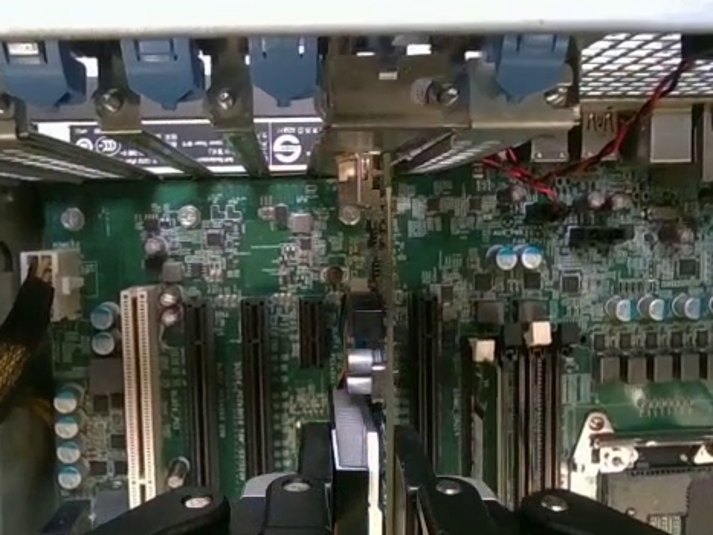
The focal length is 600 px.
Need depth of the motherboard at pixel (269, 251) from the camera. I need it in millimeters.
Depth: 217 millimeters.
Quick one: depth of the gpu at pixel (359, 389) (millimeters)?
Somewhere near 147 millimeters.
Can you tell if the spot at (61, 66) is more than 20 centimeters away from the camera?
no
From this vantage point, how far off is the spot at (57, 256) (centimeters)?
It's 18.8 centimeters away.
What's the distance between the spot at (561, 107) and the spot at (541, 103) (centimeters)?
Looks like 0.4 centimeters.
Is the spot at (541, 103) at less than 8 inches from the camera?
yes
